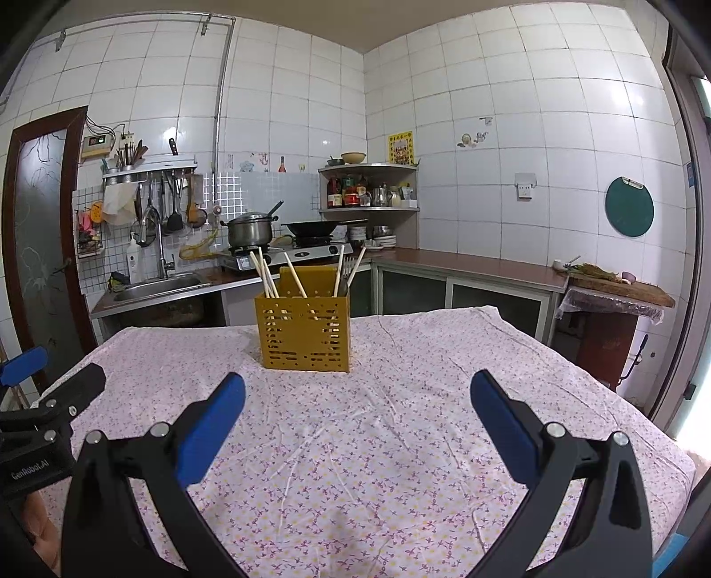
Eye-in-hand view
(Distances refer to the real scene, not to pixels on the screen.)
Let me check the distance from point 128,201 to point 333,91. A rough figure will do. 180 cm
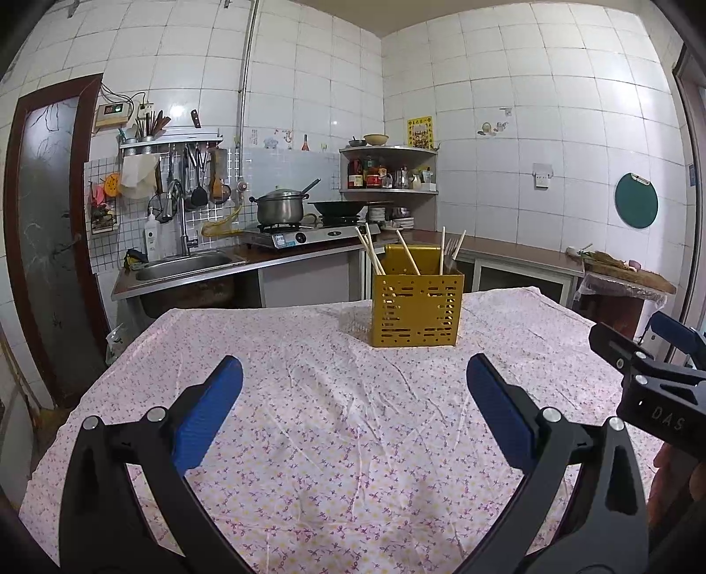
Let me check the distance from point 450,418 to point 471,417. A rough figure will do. 3 cm
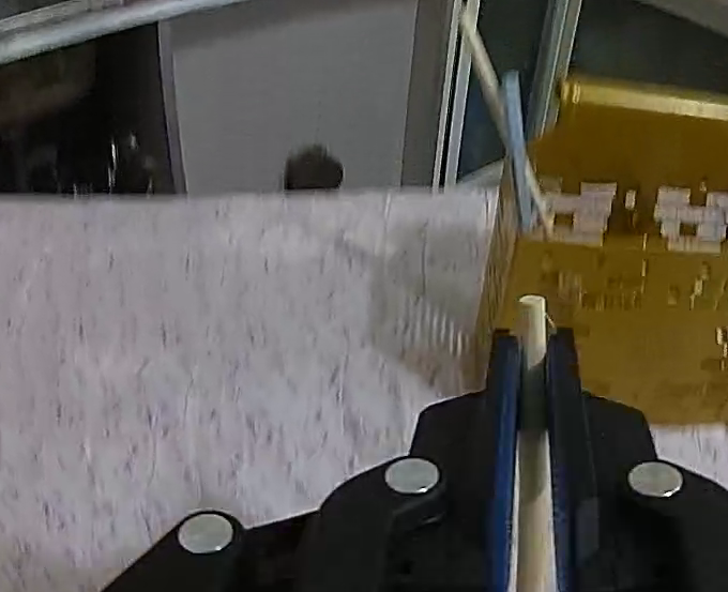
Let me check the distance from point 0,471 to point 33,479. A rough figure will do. 2 cm
